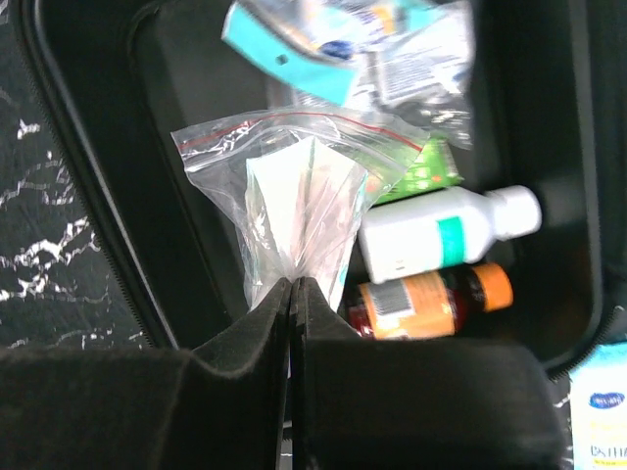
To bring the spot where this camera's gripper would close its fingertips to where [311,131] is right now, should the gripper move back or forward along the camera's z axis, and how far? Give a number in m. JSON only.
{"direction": "back", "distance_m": 0.020}

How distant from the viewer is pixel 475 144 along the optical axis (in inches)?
9.44

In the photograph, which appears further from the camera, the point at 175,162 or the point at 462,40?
the point at 175,162

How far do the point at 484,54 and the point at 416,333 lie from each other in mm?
169

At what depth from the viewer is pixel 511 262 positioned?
0.261 metres

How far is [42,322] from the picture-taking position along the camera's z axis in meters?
0.289

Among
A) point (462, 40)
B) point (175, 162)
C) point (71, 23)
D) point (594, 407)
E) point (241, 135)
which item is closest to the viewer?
point (241, 135)

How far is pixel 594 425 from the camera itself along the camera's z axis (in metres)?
0.299

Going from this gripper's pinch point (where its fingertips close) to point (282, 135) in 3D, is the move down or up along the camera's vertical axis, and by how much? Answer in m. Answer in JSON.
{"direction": "up", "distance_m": 0.052}

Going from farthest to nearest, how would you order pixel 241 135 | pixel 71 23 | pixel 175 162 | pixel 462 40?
pixel 175 162 → pixel 462 40 → pixel 71 23 → pixel 241 135

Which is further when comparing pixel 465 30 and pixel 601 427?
pixel 601 427

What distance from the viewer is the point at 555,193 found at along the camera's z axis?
0.652ft

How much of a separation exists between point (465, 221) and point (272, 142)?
0.129m

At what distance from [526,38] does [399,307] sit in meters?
0.155

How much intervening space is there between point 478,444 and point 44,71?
0.198 m

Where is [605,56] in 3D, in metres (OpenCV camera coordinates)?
(0.118, -0.074, 0.154)

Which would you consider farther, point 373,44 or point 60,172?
point 60,172

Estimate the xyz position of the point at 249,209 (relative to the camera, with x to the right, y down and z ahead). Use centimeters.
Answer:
(-2.3, -1.1, 13.9)

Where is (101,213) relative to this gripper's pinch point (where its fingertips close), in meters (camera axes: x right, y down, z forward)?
(-0.090, -0.028, 0.027)

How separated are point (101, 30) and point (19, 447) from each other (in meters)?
0.223

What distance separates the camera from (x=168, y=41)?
0.223 m

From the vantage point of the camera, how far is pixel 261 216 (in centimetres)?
13.9

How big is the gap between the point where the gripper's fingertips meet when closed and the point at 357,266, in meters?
0.119

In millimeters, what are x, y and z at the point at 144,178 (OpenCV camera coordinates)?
(-93, -33, 211)

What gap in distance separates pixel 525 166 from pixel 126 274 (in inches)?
8.81

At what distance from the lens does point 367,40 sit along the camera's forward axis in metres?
0.182

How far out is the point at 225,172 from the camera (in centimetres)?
13.6
